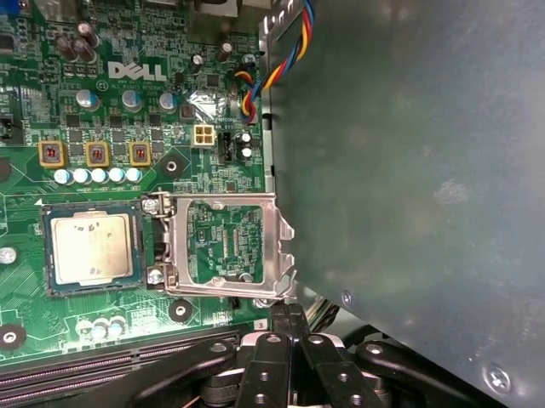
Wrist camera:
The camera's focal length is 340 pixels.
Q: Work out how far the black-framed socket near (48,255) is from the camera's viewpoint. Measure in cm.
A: 15.1
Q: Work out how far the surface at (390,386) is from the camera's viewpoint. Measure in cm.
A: 10.4
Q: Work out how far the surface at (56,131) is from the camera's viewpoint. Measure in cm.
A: 15.4
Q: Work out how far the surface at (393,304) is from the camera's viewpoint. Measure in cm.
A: 10.6
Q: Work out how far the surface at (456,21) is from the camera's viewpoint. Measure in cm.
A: 7.8
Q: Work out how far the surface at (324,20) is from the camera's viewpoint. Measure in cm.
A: 13.4
